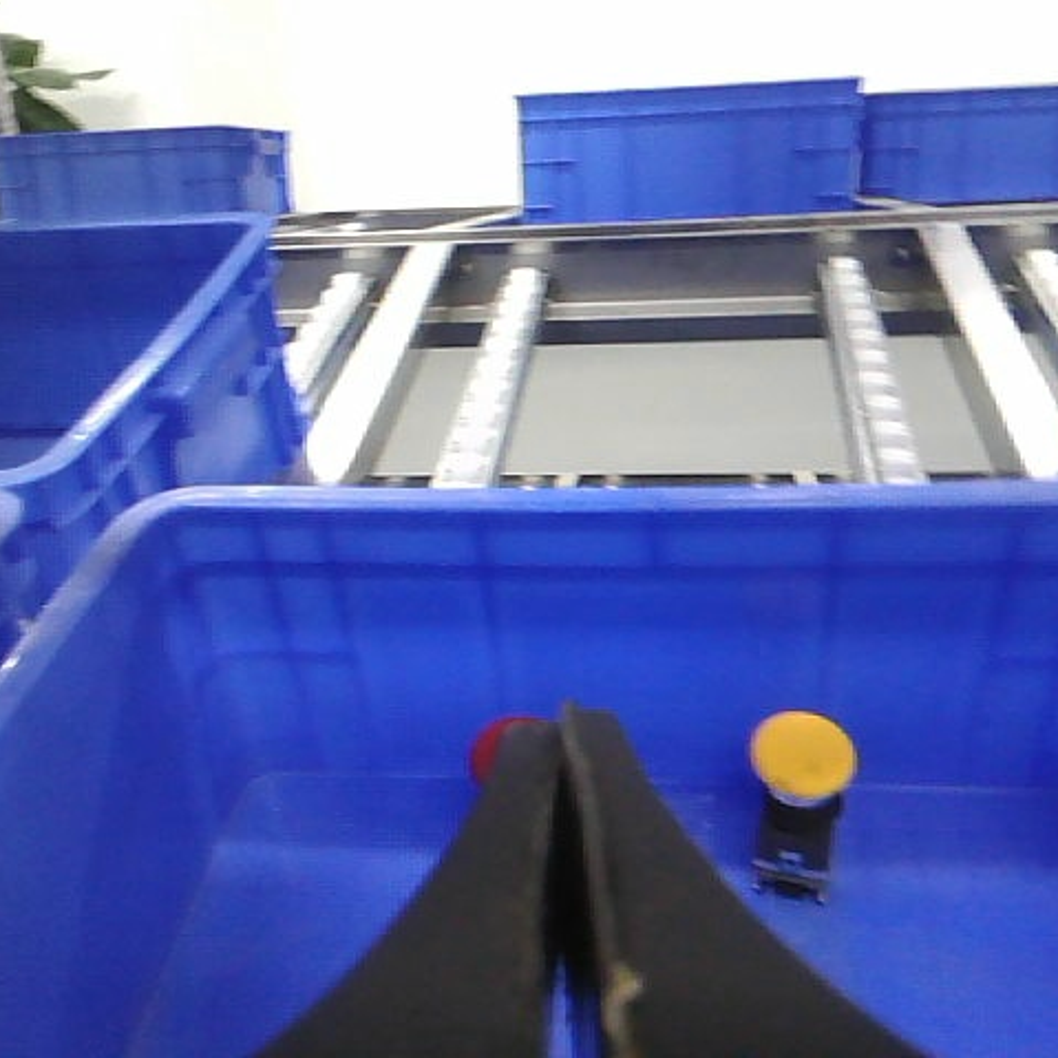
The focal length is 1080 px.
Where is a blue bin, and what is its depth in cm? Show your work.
Position in the image: (771, 146)
Opposite edges: (524, 161), (857, 144)
Size in the image = sqrt((857 - 524)^2 + (161 - 144)^2) = 333 px
Real size: about 42.4 cm
Depth = focal length * real size / size in the image = 1080 * 42.4 / 333 = 137.5 cm
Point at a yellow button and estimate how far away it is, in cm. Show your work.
Position in the image: (800, 749)
Opposite edges: (752, 755), (855, 755)
Size in the image = 855 - 752 = 103 px
Real size: about 3.9 cm
Depth = focal length * real size / size in the image = 1080 * 3.9 / 103 = 40.9 cm
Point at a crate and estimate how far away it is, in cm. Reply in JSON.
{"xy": [73, 175], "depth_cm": 178.6}
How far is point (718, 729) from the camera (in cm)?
48.3
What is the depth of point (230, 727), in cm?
50.2
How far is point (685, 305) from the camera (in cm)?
108.5
